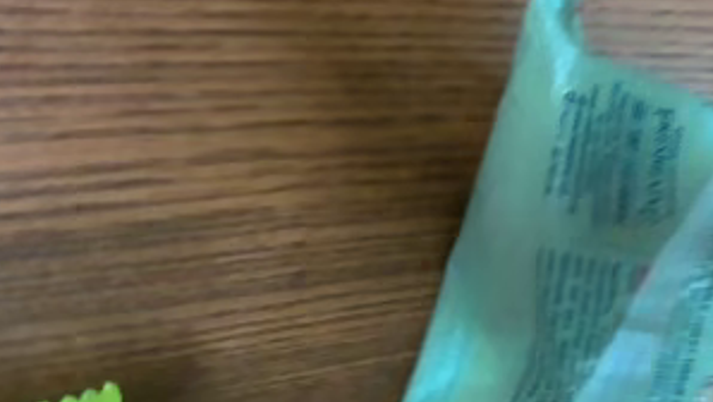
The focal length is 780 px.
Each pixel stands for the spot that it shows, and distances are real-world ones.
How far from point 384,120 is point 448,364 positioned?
1.94 inches

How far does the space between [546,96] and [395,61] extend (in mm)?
35

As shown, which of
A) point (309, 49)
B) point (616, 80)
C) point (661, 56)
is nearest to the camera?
point (616, 80)

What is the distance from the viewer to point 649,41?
172mm

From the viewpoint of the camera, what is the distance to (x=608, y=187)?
127mm

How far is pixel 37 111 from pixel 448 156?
0.240 ft

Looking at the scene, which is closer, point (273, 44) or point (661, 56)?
point (273, 44)

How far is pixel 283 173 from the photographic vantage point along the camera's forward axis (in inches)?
5.77

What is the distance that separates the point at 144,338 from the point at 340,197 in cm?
4.3

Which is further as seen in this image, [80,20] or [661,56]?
[661,56]

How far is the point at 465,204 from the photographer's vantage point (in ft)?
0.523

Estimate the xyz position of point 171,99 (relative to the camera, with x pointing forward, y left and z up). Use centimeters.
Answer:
(14.0, 3.1, 1.7)

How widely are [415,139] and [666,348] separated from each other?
63mm

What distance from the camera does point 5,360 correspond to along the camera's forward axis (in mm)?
133

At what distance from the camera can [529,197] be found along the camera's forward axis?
132 mm

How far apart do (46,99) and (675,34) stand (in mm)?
131

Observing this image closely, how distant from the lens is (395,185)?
154 mm

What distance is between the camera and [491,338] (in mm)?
141

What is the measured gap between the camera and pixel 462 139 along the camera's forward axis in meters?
0.158

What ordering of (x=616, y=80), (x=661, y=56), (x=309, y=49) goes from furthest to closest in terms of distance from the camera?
(x=661, y=56) → (x=309, y=49) → (x=616, y=80)

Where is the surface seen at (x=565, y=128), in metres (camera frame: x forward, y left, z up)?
(0.127, -0.035, 0.012)

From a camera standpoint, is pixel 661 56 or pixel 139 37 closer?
pixel 139 37

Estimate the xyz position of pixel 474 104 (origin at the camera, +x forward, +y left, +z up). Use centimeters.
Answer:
(15.9, -2.4, 1.9)
